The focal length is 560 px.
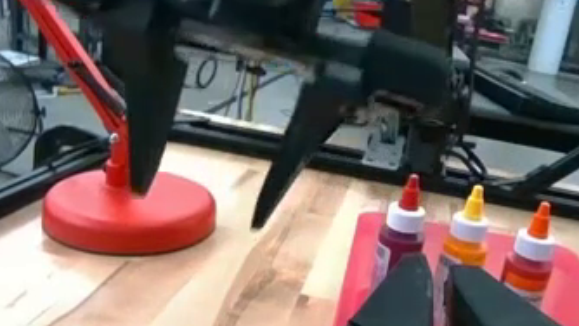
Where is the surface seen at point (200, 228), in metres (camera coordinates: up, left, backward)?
(-0.063, 0.083, -0.567)

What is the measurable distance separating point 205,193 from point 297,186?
0.172 m

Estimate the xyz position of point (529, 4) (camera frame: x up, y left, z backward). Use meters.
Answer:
(1.154, -1.728, -3.852)

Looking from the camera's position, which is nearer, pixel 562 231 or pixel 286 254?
pixel 286 254

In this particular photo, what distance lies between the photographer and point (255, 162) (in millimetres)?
823

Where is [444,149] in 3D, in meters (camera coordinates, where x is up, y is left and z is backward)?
(0.020, -0.230, -0.809)

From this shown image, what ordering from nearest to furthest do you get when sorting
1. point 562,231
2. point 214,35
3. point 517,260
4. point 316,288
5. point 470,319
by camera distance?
point 470,319
point 214,35
point 517,260
point 316,288
point 562,231

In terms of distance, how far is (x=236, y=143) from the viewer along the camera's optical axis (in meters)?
0.867

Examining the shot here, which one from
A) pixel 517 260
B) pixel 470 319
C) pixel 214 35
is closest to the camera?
pixel 470 319

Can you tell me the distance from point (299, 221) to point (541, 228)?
0.982 ft

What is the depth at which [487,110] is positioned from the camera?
45.05 inches

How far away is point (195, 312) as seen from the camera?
453mm

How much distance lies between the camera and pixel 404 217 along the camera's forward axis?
0.420 m

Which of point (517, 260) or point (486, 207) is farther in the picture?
point (486, 207)

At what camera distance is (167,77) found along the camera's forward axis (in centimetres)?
29.1

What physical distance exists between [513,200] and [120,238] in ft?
1.825

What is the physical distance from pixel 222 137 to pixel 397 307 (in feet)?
2.628

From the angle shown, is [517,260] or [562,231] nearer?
[517,260]

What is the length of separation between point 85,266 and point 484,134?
2.897 ft

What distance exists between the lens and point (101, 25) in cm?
26.7

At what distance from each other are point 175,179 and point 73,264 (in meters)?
0.158

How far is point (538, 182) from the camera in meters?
0.803

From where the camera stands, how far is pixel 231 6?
0.252m
